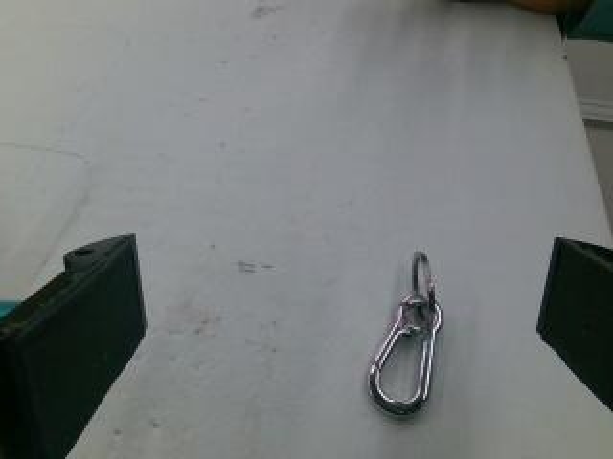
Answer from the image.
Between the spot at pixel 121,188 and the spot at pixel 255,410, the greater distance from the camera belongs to the spot at pixel 121,188.
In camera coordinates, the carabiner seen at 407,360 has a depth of 16.4 centimeters.
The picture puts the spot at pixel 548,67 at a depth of 26.3 centimeters.
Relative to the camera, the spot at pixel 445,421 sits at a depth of 15.2 centimeters.
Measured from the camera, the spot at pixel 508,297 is 17.8 centimeters away.
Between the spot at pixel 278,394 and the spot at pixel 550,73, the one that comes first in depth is the spot at pixel 278,394.
